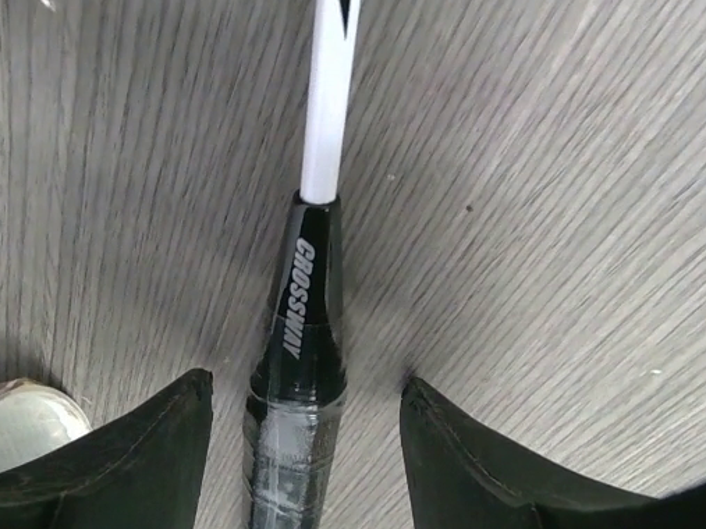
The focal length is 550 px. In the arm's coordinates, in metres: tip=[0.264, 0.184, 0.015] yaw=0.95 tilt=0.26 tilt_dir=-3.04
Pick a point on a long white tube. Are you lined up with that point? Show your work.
Long white tube: pixel (334, 31)
Spot straight below the gripper: (303, 388)
Gap right in the picture: about 0.007 m
Gap up in the picture: about 0.090 m
Picture right, in the arm's axes = (cos(yaw), sin(yaw)) = (cos(0.95), sin(0.95)) = (0.582, 0.813)
Picture up, in the arm's axes = (-sin(yaw), cos(yaw)) = (-0.813, 0.582)
Move = gap right * picture right + gap up * picture up = 0.007 * (0.582, 0.813) + 0.090 * (-0.813, 0.582) = (-0.069, 0.058) m
Target = tip + move = (0.264, 0.184) + (-0.069, 0.058) = (0.195, 0.242) m
Length of the move = sqrt((-0.069)^2 + 0.058^2) = 0.090 m
Lined up (within 0.02 m)? 0.090 >= 0.02, so no
